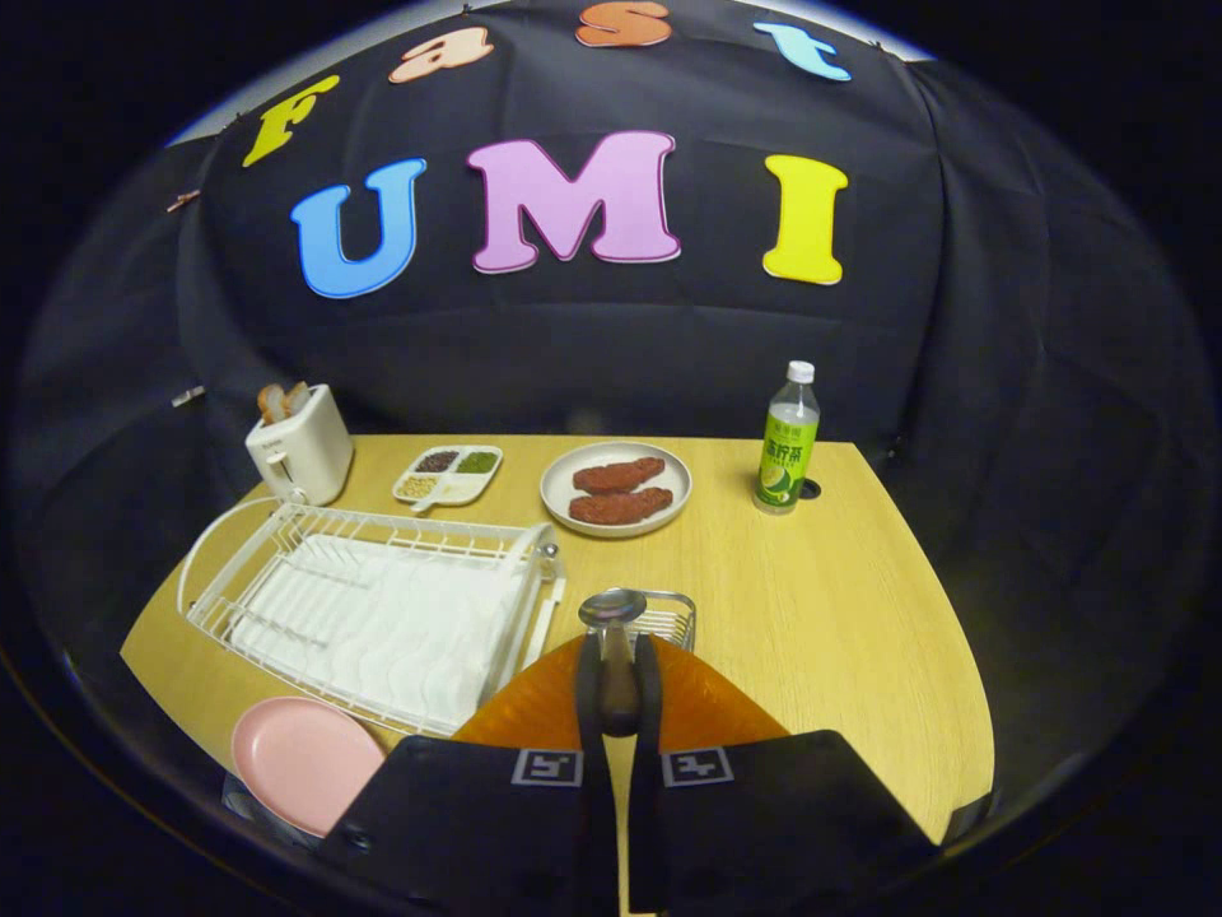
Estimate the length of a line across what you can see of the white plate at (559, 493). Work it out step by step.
Physical span: about 20.1 cm
Edges: (542, 496), (691, 483)
Span in the image = sqrt((691 - 542)^2 + (496 - 483)^2) = 150 px
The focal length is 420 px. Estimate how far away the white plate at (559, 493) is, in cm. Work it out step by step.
Distance from the camera = focal length * physical span / span in the image = 420 * 20.1 / 150 = 56.3 cm
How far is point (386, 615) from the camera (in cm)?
36.1
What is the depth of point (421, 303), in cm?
63.2
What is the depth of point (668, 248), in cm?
58.0
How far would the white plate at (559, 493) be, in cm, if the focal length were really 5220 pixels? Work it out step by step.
Distance from the camera = focal length * physical span / span in the image = 5220 * 20.1 / 150 = 699.5 cm
